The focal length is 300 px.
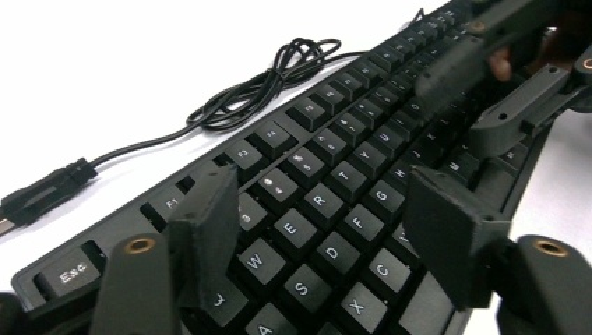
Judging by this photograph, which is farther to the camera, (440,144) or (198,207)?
(440,144)

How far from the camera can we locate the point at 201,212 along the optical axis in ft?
0.228

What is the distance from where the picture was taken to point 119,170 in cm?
14.8

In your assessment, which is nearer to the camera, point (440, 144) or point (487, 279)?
point (487, 279)

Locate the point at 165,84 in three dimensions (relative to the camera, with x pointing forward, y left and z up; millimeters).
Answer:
(191, 83, 53)

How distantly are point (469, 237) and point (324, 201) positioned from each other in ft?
0.237

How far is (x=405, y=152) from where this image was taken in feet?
0.526

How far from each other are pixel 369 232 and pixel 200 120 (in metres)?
0.102

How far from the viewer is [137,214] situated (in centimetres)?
11.8

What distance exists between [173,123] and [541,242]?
0.553ft

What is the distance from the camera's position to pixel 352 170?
0.477 feet

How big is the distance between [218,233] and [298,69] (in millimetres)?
153

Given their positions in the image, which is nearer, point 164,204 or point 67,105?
point 164,204

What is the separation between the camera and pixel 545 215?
174mm

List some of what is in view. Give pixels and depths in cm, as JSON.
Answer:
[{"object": "letter keys", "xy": [337, 253], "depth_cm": 12.0}, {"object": "plug", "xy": [48, 189], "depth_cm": 12.7}]

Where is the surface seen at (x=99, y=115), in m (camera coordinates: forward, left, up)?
(0.168, 0.109, 0.029)

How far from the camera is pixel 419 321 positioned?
0.111 m

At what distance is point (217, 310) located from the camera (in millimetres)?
101
